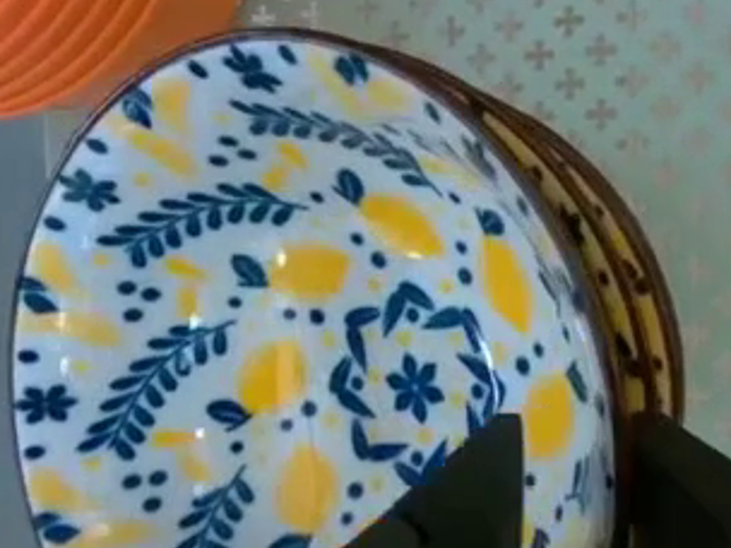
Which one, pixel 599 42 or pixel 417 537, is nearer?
pixel 417 537

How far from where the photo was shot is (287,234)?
15.9 centimetres

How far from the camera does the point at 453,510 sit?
7.2cm

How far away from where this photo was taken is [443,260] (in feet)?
0.482

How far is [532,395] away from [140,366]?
3.10 inches

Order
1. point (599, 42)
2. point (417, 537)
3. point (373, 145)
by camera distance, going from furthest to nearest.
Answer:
point (599, 42)
point (373, 145)
point (417, 537)

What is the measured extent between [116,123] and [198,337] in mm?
46

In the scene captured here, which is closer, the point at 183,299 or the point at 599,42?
the point at 183,299

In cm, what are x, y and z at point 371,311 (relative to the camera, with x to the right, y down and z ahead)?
(0.2, 0.8, 15.8)

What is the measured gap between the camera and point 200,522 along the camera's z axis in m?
0.160

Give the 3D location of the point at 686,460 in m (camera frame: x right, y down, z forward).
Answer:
(0.036, 0.021, 0.081)

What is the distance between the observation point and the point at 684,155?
0.290 m

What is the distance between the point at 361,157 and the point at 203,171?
0.030 m

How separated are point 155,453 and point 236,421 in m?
0.016

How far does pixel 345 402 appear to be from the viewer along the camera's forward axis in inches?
6.32

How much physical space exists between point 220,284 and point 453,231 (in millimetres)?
50

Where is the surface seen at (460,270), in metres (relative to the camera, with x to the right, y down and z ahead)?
(0.018, -0.001, 0.145)

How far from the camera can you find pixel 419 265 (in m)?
0.151

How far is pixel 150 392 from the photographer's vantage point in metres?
0.164

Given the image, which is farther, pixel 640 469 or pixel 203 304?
pixel 203 304

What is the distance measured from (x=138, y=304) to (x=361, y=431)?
0.164 ft

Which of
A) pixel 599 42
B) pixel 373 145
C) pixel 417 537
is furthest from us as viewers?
pixel 599 42

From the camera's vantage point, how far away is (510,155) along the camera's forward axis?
0.103 m
